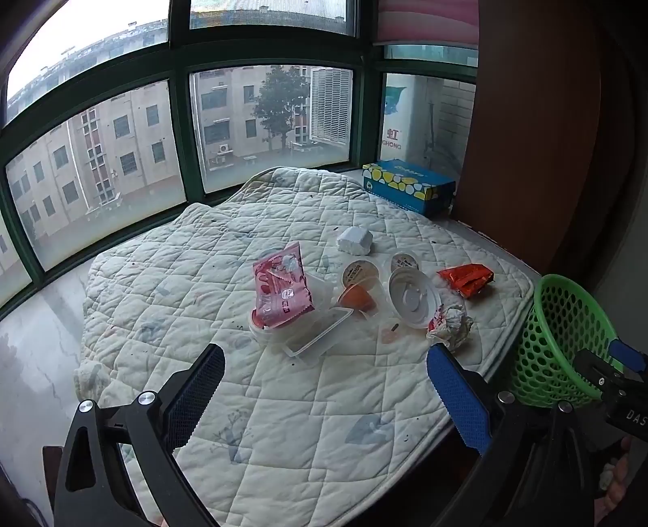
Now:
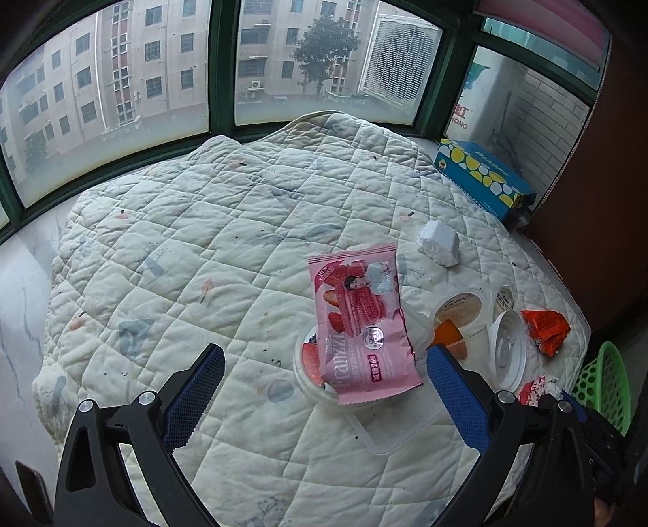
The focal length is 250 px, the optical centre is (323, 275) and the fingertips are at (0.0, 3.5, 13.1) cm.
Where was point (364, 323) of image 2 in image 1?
[283, 288]
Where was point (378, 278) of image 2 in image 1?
[289, 262]
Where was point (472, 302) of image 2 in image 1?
[367, 268]
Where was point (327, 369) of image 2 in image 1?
[260, 312]
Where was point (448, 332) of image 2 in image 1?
[356, 293]
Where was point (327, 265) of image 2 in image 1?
[261, 263]
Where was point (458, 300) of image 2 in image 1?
[356, 268]
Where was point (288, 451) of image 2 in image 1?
[248, 377]
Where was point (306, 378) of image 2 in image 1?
[254, 326]
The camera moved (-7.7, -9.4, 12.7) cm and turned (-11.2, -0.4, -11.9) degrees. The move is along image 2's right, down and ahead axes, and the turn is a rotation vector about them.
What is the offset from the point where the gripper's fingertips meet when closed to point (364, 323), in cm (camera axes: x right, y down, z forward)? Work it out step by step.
Same point in image 1: (283, 288)
Lens distortion: small
Corrected for the turn = (283, 288) rotated by (11.2, 0.4, 11.9) degrees = (288, 231)
Disparity in y = 231 - 323 = -92 px
Pixels from centre = 231 - 275 = -44 px
Depth = (focal length * move down - pixels from centre * move ahead) / disparity = (250 * (-9.4) - (-44) * 12.7) / (-92) = (-2350 - (-558.8)) / (-92) = -1791.2 / (-92) = 19.5 cm
Right of the camera = (x - centre x) * depth / focal length = (364 - 323) * 19.5 / 250 = 3.2 cm
Down from the camera = (y - centre y) * depth / focal length = (323 - 275) * 19.5 / 250 = 3.7 cm
Offset = (right, down, depth) - fingertips = (3.2, 3.7, 19.5) - (0.0, 3.5, 13.1) = (3.2, 0.2, 6.4) cm
Would closing now pinch that exact spot? no
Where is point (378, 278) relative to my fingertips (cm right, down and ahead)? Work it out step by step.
Same point in image 1: (289, 262)
Lens distortion: small
Corrected for the turn = (289, 262) rotated by (11.2, 0.4, 11.9) degrees = (298, 205)
Disparity in x = 298 - 378 = -80 px
Pixels from centre = 298 - 323 = -25 px
Depth = (focal length * move right - pixels from centre * move ahead) / disparity = (250 * (-7.7) - (-25) * 12.7) / (-80) = (-1925 - (-317.5)) / (-80) = -1607.5 / (-80) = 20.1 cm
Right of the camera = (x - centre x) * depth / focal length = (378 - 323) * 20.1 / 250 = 4.4 cm
Down from the camera = (y - centre y) * depth / focal length = (278 - 275) * 20.1 / 250 = 0.2 cm
Offset = (right, down, depth) - fingertips = (4.4, 0.2, 20.1) - (0.0, 3.5, 13.1) = (4.4, -3.3, 7.0) cm
Would closing now pinch that exact spot? no
